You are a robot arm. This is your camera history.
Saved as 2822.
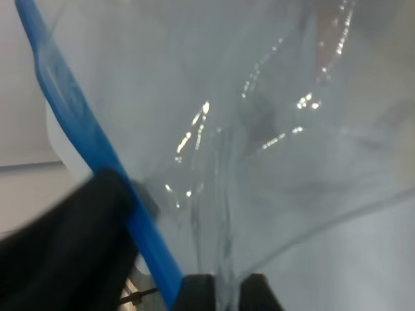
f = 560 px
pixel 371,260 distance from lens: 10 inches
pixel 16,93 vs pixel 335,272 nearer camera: pixel 335,272
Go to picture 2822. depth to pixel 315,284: 11 inches
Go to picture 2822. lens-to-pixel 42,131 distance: 37 inches
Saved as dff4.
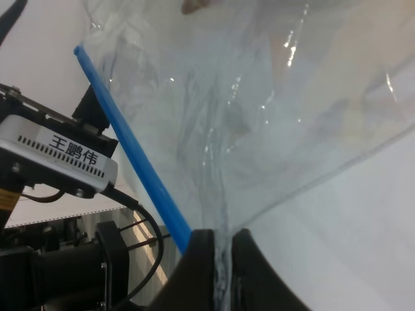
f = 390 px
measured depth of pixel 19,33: 29 inches
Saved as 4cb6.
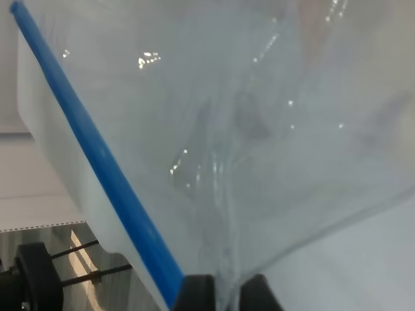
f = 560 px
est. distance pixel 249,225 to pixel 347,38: 4 inches
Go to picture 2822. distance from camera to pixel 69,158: 29 inches
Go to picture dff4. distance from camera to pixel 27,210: 57 inches
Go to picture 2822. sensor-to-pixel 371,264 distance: 10 inches
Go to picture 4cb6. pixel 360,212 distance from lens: 10 inches
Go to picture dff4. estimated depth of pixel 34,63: 31 inches
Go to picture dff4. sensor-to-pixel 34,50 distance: 30 inches
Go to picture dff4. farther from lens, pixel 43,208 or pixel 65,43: pixel 43,208
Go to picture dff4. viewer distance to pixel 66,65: 31 inches
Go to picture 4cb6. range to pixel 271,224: 12 inches
